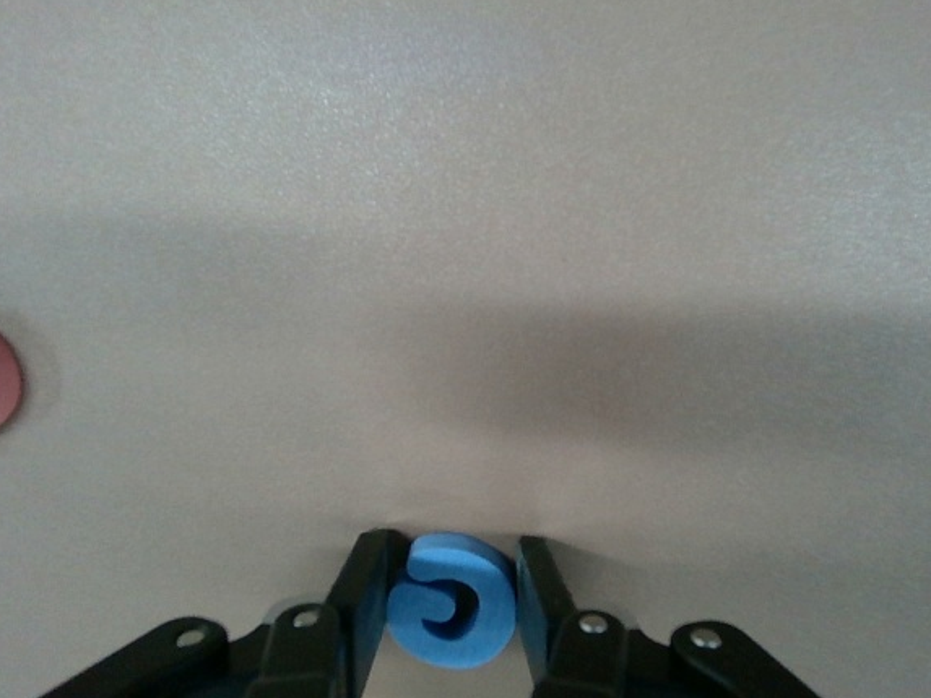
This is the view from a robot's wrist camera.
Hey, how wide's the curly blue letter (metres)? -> 0.03
